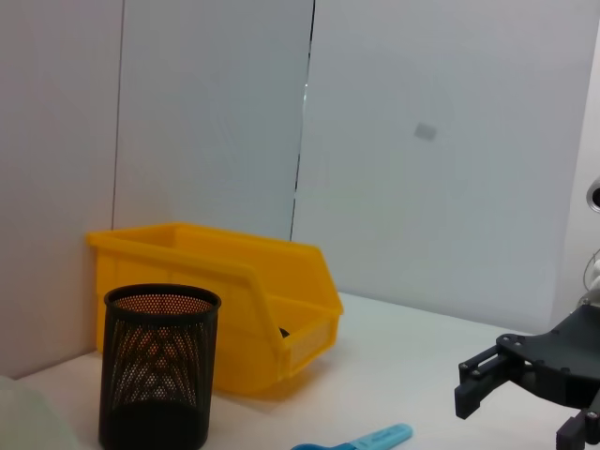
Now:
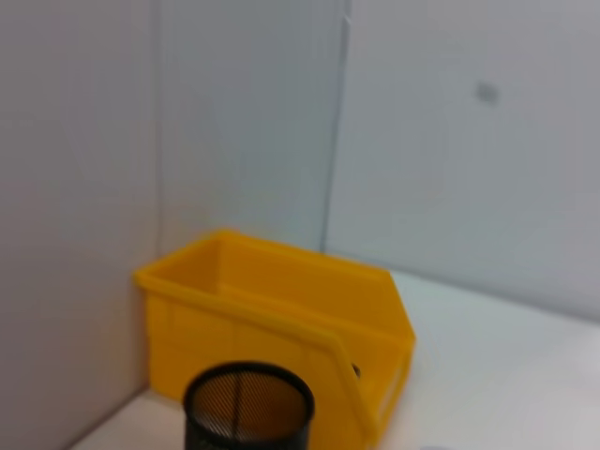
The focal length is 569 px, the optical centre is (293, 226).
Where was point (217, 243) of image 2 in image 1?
[171, 231]
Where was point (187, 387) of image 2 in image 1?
[113, 290]
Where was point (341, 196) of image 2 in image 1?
[302, 228]
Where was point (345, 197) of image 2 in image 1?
[305, 229]
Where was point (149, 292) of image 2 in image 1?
[99, 252]
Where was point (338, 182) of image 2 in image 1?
[299, 215]
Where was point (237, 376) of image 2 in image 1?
[162, 297]
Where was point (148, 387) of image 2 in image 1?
[94, 349]
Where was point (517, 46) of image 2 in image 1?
[448, 89]
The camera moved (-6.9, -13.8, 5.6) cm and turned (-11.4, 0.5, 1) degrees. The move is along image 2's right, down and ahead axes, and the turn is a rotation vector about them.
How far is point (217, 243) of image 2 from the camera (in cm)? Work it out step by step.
Match in image 1: (171, 231)
Lens distortion: small
Without the rotation = (171, 231) rotated by (11.4, -0.5, -1) degrees = (163, 119)
Parallax in y = 119 - 243 = -124 px
Pixels from centre = 119 - 226 = -107 px
Depth = (focal length * move down - pixels from centre * move ahead) / parallax = (569 * (-13.8) - (-107) * 5.6) / (-124) = (-7852.2 - (-599.2)) / (-124) = -7253 / (-124) = 58.5 cm
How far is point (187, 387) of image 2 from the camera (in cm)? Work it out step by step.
Match in image 1: (113, 290)
Lens distortion: small
Without the rotation = (113, 290) rotated by (11.4, -0.5, -1) degrees = (108, 180)
Parallax in y = 180 - 387 = -207 px
Pixels from centre = 180 - 226 = -46 px
Depth = (focal length * move down - pixels from centre * move ahead) / parallax = (569 * (-13.8) - (-46) * 5.6) / (-207) = (-7852.2 - (-257.6)) / (-207) = -7594.6 / (-207) = 36.7 cm
